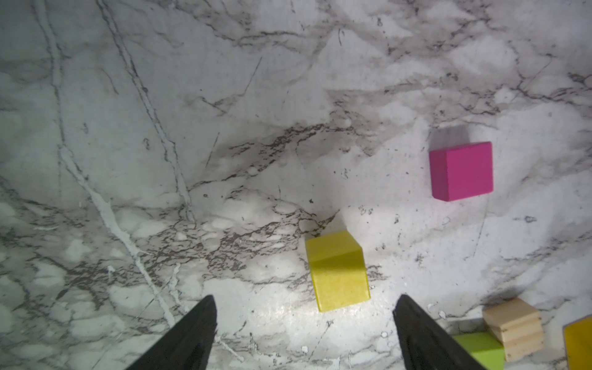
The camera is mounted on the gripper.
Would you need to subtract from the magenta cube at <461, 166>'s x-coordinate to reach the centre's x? yes
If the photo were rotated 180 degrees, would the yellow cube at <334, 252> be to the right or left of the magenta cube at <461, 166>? right
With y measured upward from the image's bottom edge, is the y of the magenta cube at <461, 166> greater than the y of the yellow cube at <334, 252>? yes
